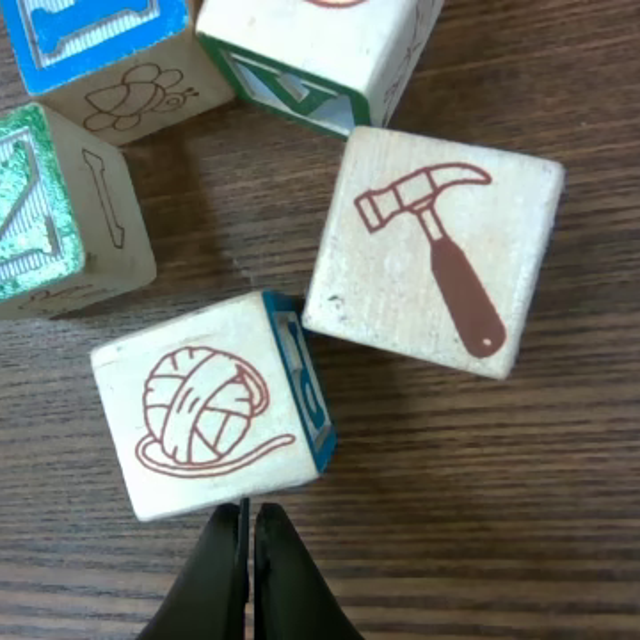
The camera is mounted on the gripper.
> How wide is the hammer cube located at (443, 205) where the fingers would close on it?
2.9 cm
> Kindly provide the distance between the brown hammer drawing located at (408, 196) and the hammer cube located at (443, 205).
0.5 cm
